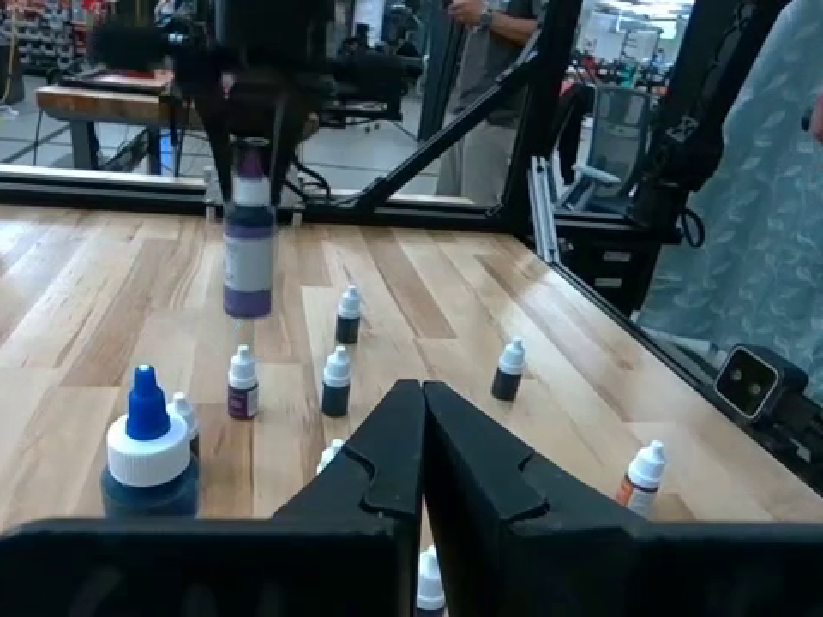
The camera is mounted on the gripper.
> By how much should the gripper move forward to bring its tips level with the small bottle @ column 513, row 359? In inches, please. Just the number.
11
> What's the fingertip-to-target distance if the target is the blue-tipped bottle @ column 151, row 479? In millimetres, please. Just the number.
126
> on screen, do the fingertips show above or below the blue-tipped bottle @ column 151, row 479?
above
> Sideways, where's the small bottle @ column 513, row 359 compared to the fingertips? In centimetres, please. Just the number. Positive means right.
9
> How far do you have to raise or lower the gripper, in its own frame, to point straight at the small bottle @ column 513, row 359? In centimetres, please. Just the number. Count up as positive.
-11
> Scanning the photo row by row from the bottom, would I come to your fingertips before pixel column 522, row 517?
no
